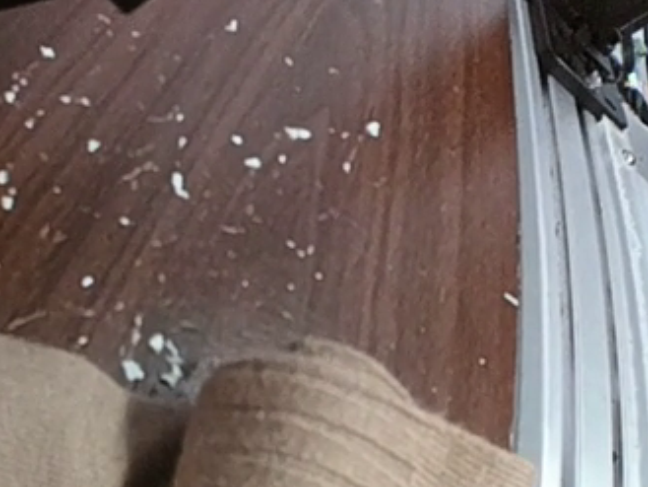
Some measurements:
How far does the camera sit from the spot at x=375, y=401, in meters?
0.094 m
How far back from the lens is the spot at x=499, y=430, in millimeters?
171 mm
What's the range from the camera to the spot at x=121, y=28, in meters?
0.161 m
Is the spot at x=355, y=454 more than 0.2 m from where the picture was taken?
no
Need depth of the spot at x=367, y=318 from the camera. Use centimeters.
16.0 cm
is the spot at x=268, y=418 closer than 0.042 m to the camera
no
